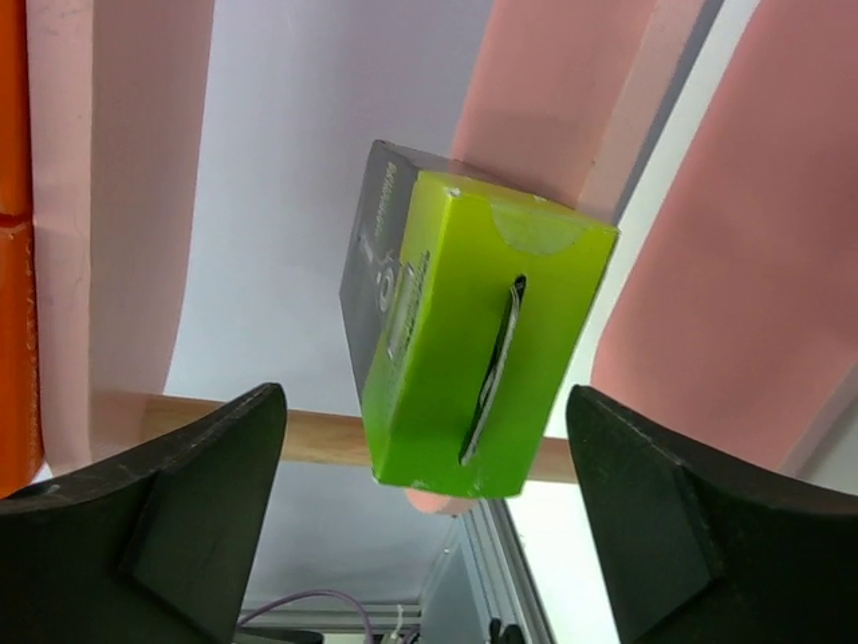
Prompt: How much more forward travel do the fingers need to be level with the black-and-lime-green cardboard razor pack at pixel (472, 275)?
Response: about 2.5 centimeters

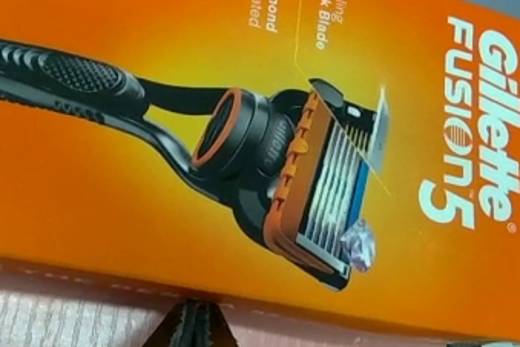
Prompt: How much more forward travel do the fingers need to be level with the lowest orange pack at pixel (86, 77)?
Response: about 3.2 centimeters

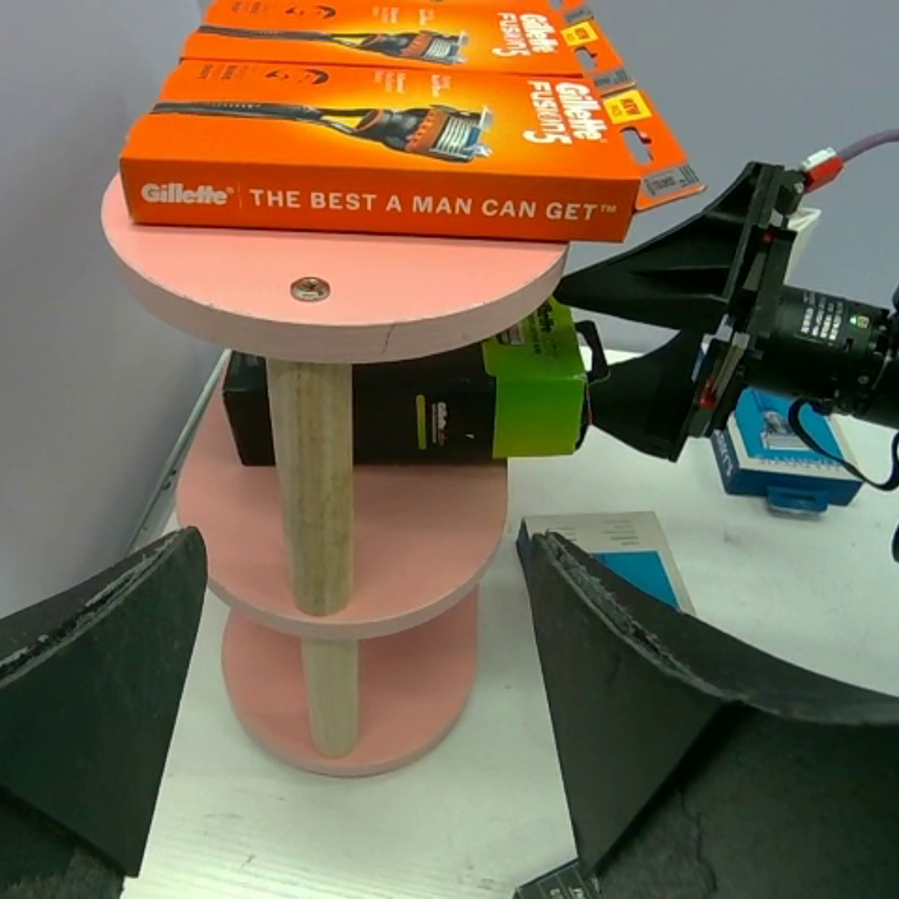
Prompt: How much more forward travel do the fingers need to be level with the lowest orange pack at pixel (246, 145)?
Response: about 15.7 centimeters

